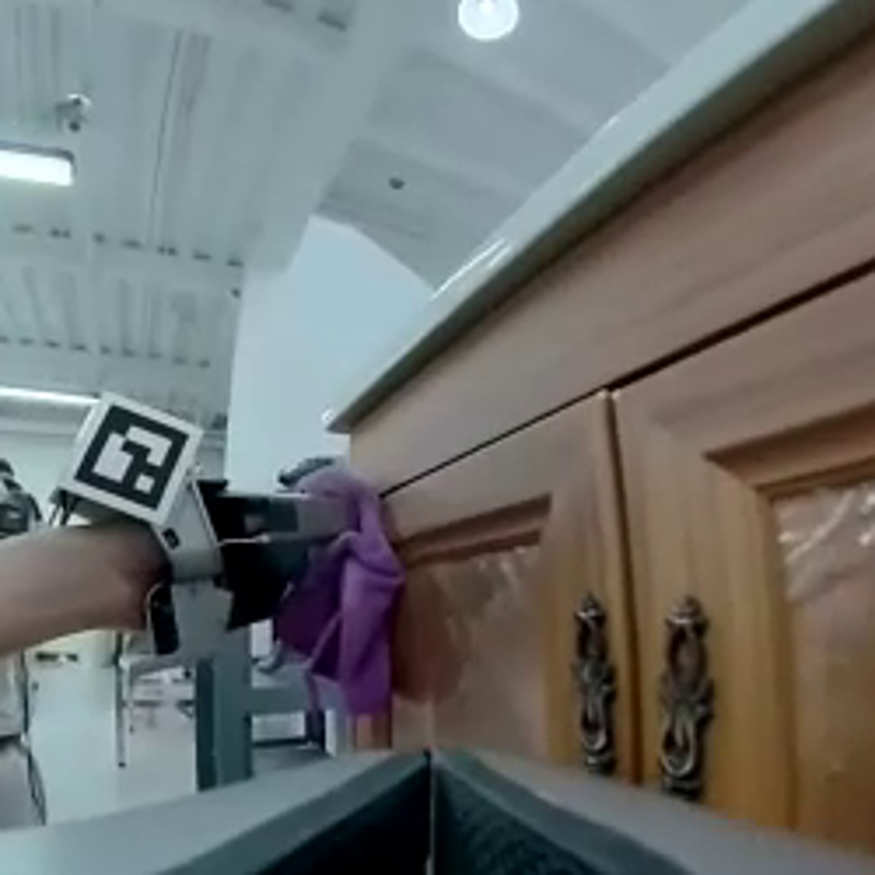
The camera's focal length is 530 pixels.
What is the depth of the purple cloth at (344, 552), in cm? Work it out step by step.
True size: about 15.2 cm
Opposite edges: (329, 684), (353, 476)
Size in the image = sqrt((353 - 329)^2 + (684 - 476)^2) = 209 px
Depth = focal length * true size / size in the image = 530 * 15.2 / 209 = 38.5 cm
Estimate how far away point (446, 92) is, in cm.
515.6
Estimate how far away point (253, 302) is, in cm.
314.1
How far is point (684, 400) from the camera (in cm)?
17.1
